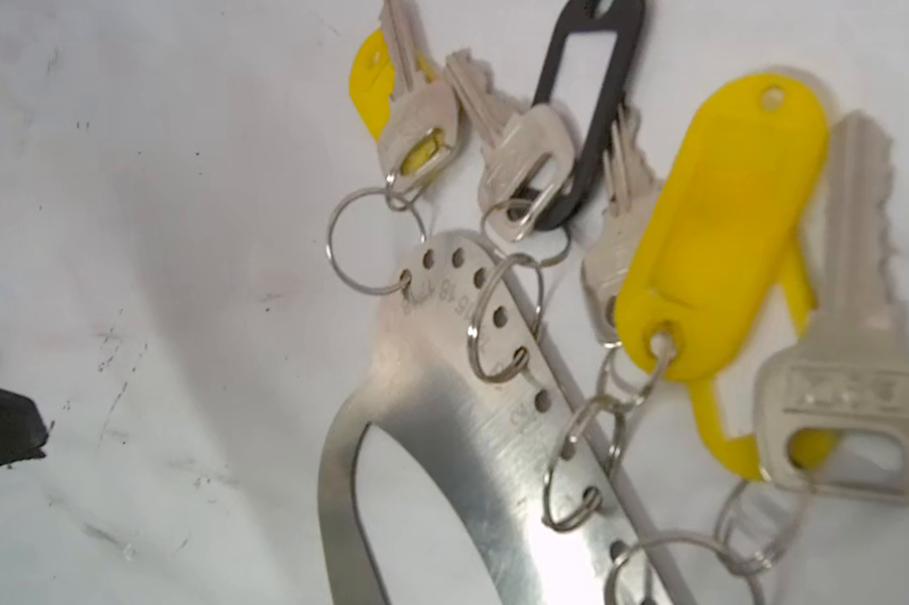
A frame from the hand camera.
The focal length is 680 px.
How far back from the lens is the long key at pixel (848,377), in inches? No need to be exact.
Looks like 4 in.

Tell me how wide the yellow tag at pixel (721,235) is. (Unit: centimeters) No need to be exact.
About 2 cm.

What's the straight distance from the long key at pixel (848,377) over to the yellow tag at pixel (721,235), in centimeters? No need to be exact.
About 3 cm.

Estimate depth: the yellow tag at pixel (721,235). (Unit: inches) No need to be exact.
4 in from the camera.

